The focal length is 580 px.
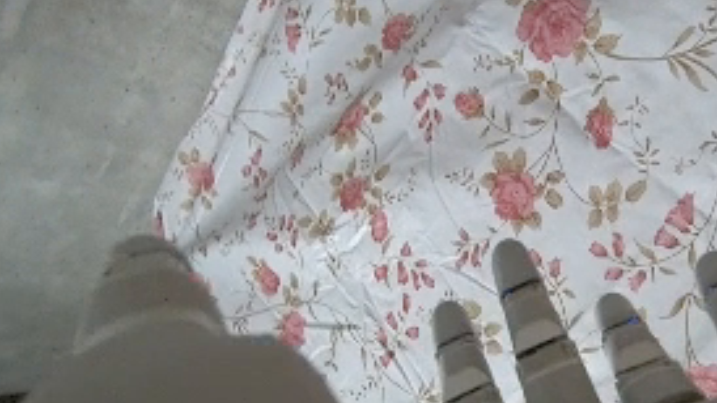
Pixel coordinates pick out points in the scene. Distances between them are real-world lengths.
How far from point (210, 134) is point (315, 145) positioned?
0.281 metres

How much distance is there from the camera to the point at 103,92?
118.5 centimetres

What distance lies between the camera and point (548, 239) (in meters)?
0.625

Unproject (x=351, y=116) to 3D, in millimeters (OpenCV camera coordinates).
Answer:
(-2, -105, 858)

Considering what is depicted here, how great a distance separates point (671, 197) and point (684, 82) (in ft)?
0.344

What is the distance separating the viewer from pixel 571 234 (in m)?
0.609

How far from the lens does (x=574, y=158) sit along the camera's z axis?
61.8cm

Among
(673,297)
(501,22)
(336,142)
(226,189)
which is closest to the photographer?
(673,297)

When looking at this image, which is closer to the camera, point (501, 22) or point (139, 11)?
point (501, 22)

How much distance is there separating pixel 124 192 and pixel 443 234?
84.8 centimetres

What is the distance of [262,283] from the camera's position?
954mm

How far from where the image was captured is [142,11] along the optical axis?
1121 millimetres

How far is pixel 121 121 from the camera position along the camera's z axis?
4.046 feet

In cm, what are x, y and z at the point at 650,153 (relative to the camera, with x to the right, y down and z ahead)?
(29.9, -4.8, 56.2)

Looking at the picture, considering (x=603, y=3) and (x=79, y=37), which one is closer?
(x=603, y=3)

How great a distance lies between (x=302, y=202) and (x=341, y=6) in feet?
0.872

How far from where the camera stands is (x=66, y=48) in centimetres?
110.7

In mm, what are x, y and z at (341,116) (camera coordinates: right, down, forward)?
(-16, -107, 877)

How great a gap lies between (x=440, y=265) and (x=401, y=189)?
10.6cm

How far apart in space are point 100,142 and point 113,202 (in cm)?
14.6

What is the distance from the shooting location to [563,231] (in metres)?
0.615

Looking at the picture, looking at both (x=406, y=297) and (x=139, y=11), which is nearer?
(x=406, y=297)

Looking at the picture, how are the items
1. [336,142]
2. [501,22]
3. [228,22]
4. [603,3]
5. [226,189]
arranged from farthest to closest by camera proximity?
[228,22] → [226,189] → [336,142] → [501,22] → [603,3]
